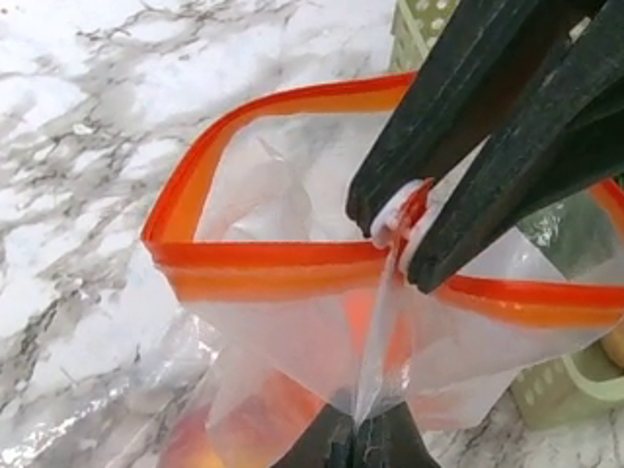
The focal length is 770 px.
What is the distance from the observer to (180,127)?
0.515 metres

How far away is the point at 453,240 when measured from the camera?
132 millimetres

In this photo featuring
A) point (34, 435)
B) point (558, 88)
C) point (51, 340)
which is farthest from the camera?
point (51, 340)

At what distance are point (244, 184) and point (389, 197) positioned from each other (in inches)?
2.62

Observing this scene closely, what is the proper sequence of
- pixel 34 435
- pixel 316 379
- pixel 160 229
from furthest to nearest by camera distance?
1. pixel 34 435
2. pixel 160 229
3. pixel 316 379

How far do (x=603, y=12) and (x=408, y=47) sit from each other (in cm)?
37.4

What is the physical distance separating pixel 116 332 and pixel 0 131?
6.15 inches

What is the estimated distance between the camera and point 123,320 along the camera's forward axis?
434mm

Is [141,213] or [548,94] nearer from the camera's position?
[548,94]

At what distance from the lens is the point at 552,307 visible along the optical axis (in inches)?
6.05

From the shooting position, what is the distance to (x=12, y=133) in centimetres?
49.7

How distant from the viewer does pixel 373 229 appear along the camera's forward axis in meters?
0.140

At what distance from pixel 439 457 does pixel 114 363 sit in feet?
0.601

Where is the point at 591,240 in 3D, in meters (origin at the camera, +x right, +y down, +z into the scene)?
(0.071, 0.002, 0.188)

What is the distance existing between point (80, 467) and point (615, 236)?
0.299 m

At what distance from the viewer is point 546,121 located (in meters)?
0.122

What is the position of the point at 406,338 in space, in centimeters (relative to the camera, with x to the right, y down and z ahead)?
(1.8, 2.0, 14.3)

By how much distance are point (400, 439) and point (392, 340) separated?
0.105 feet

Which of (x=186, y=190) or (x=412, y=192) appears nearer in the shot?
(x=412, y=192)

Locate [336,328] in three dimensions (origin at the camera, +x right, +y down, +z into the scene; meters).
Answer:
(0.005, 0.019, 0.151)

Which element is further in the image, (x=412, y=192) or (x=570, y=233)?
(x=570, y=233)

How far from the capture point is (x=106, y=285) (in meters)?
0.444

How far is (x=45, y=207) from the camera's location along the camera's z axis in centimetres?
46.9
